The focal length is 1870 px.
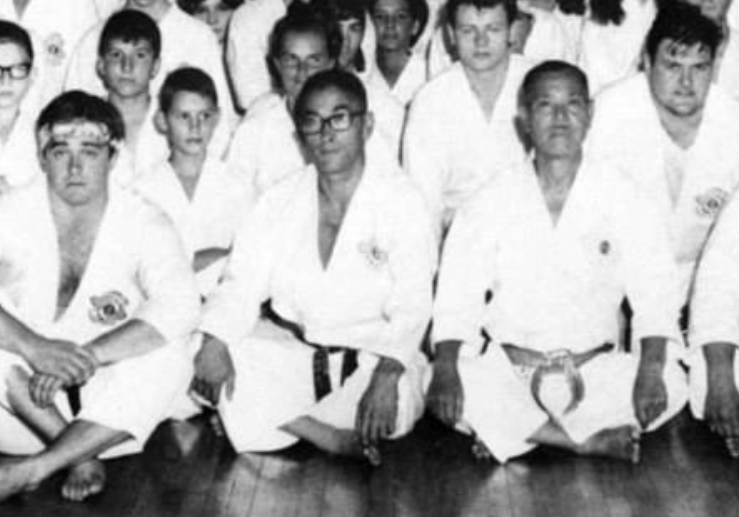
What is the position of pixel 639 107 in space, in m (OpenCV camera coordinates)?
(0.72, -0.40, 4.95)

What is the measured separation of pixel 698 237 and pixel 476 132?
68cm

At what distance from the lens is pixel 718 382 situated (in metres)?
4.17

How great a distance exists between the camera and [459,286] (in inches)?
172

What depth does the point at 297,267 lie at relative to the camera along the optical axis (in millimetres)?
4383

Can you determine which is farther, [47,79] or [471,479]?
[47,79]

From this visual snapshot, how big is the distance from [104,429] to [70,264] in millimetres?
439

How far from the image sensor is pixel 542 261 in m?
4.38

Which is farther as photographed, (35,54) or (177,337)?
(35,54)

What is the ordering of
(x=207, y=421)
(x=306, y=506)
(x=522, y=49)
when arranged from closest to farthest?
(x=306, y=506), (x=207, y=421), (x=522, y=49)

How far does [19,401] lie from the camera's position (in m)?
4.11

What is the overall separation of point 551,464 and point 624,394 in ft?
0.86

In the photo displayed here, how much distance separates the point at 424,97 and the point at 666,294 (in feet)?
3.84

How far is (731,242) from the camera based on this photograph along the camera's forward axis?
4.29 meters

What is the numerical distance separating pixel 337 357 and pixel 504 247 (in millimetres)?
474

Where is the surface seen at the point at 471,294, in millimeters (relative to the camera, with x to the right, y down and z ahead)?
(238, 84, 4366)

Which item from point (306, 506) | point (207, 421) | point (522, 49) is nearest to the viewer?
point (306, 506)

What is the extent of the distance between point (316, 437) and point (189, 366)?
327 millimetres

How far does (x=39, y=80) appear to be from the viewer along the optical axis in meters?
5.67

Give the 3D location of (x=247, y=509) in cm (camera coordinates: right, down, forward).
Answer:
(-25, 51, 387)

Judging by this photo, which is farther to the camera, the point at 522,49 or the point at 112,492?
the point at 522,49

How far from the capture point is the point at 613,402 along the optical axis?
4.21 metres

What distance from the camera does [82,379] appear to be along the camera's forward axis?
403 centimetres
